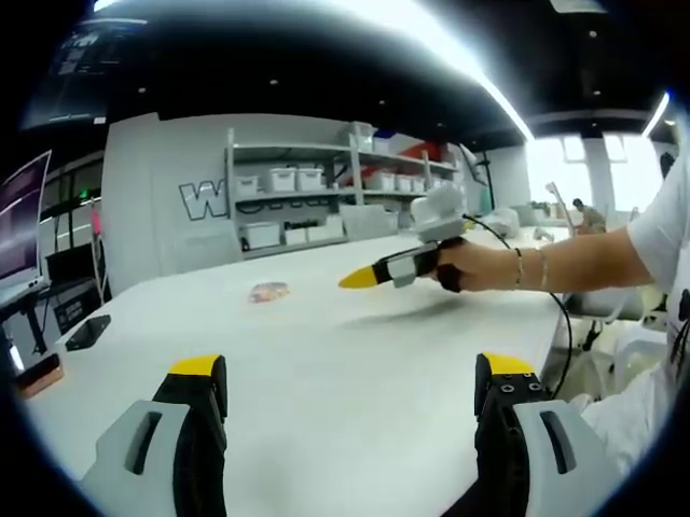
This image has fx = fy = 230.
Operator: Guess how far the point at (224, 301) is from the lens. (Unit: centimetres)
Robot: Somewhere near 45.8 cm.
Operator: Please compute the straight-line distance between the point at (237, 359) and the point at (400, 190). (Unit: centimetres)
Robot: Around 358.2 cm, point to point.
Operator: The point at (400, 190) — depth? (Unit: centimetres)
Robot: Its depth is about 345.0 cm.
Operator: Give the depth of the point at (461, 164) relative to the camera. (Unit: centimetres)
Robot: Estimated at 468.0 cm.
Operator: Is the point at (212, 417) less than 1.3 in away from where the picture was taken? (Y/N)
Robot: N
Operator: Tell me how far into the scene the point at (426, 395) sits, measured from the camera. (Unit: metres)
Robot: It's about 0.148 m away.
